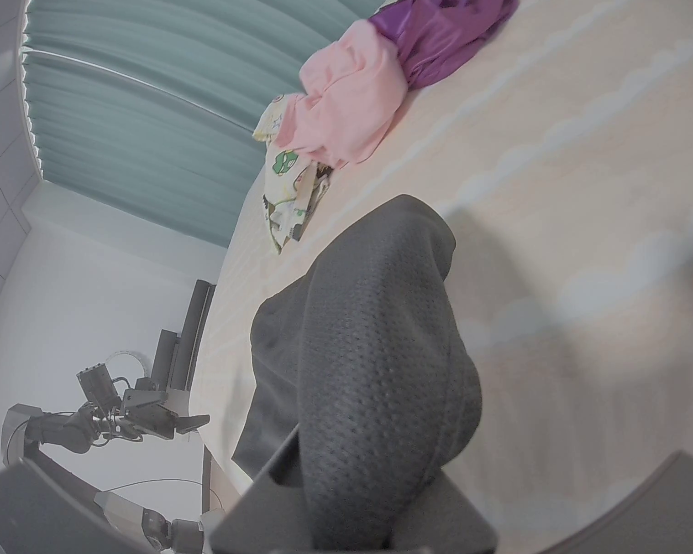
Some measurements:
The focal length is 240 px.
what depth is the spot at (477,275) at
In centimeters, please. 10.7
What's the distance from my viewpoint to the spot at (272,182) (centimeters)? 33.3
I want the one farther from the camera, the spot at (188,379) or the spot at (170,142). spot at (188,379)
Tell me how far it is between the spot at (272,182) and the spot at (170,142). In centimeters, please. 191.6
